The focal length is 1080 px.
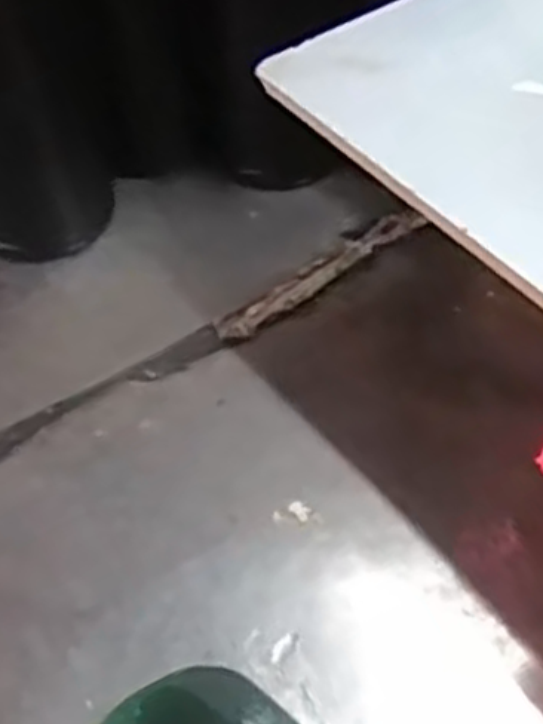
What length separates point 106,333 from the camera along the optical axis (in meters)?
0.515

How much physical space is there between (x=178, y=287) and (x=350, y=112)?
0.444 ft

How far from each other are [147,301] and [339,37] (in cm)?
15.7

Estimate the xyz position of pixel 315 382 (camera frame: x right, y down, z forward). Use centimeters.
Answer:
(2.0, 0.9, 49.1)

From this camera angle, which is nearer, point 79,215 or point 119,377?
point 119,377

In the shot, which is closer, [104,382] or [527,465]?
[527,465]

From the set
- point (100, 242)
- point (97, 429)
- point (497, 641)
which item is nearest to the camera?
point (497, 641)

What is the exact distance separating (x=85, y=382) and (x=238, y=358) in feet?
0.232

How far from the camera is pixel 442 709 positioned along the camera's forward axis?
0.375 meters

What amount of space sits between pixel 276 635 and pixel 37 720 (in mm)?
87

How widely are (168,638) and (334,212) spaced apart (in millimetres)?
257

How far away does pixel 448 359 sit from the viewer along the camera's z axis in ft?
1.608

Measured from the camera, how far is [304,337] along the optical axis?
512 millimetres

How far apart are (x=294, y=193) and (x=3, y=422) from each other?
20.3 cm

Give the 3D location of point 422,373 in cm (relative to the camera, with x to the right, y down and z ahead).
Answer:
(6.8, 0.5, 48.6)

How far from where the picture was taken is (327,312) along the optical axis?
522 millimetres

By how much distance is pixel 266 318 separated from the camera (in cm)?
52.0

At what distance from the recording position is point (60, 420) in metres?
0.485

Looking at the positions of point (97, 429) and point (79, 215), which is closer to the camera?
point (97, 429)

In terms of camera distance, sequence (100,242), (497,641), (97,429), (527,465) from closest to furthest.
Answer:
(497,641), (527,465), (97,429), (100,242)

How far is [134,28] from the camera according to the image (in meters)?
0.506

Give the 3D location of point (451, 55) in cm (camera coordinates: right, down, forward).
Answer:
(7.6, -12.9, 44.2)

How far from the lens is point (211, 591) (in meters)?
0.415
